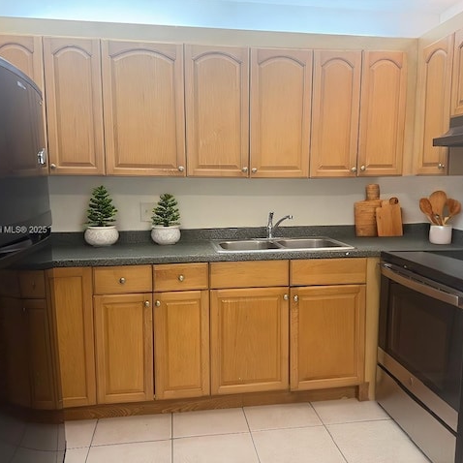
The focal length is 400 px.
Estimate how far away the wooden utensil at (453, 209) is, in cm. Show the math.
Edges: (451, 198), (446, 223)
True size ≈ 16.9 cm
Size in the image = √((451 − 446)² + (223 − 198)²) = 25 px
Depth = focal length × true size / size in the image = 400 × 16.9 / 25 = 270.4 cm
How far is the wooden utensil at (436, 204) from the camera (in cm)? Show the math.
Edges: (434, 191), (440, 222)
True size ≈ 20.9 cm
Size in the image = √((440 − 434)² + (222 − 191)²) = 32 px
Depth = focal length × true size / size in the image = 400 × 20.9 / 32 = 261.2 cm
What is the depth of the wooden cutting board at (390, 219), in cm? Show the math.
Edges: (391, 197), (391, 236)
True size ≈ 26.5 cm
Size in the image = 236 − 197 = 39 px
Depth = focal length × true size / size in the image = 400 × 26.5 / 39 = 271.8 cm
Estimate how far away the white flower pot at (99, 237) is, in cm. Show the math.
Edges: (83, 236), (119, 235)
True size ≈ 21.1 cm
Size in the image = √((119 − 83)² + (236 − 235)²) = 36 px
Depth = focal length × true size / size in the image = 400 × 21.1 / 36 = 234.4 cm
